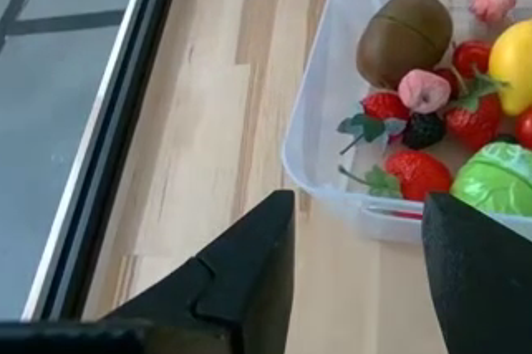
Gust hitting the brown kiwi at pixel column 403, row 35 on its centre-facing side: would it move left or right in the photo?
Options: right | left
right
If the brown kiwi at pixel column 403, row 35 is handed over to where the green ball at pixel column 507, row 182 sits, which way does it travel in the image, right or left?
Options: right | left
right
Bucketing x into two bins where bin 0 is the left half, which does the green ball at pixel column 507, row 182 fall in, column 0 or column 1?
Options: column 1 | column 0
column 1
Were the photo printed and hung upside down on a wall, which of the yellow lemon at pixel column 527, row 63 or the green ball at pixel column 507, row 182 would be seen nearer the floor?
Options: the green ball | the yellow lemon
the yellow lemon
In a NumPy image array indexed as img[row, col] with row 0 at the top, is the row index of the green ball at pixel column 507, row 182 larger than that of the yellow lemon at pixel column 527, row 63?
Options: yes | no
yes
